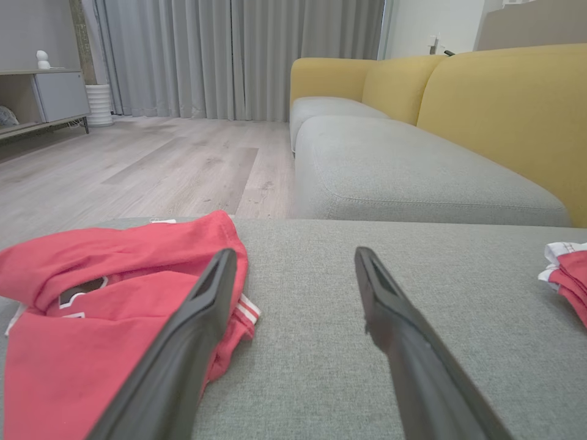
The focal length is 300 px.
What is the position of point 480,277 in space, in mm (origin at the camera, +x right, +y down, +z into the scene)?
(177, 54, 277)

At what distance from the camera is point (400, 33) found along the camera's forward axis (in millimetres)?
2664

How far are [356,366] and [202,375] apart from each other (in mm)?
145

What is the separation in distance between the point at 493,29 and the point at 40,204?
88.52 inches

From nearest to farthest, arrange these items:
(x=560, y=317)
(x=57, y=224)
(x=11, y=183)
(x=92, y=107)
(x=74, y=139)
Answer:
(x=560, y=317) < (x=57, y=224) < (x=11, y=183) < (x=74, y=139) < (x=92, y=107)

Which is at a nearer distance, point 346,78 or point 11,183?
point 11,183

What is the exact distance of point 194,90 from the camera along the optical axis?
11.181 feet

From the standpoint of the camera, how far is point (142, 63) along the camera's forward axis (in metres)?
3.27

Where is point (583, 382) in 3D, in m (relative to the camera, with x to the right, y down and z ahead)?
(0.186, 0.105, 0.177)

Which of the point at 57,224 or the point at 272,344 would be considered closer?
the point at 272,344

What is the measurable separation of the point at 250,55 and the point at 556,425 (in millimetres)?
3717

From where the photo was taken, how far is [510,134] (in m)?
0.89

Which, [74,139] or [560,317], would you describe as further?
[74,139]

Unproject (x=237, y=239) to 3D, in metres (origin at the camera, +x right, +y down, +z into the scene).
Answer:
(-0.059, 0.021, 0.316)

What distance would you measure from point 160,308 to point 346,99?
102.16 inches

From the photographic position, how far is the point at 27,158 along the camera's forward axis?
1837mm

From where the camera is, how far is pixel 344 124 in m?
1.22

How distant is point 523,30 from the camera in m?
1.26

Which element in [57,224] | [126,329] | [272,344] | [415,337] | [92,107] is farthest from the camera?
[92,107]

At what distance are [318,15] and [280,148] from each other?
5.850 feet

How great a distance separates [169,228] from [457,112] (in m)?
1.25

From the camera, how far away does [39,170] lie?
162.9 centimetres

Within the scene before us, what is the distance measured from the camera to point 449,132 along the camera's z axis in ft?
4.00
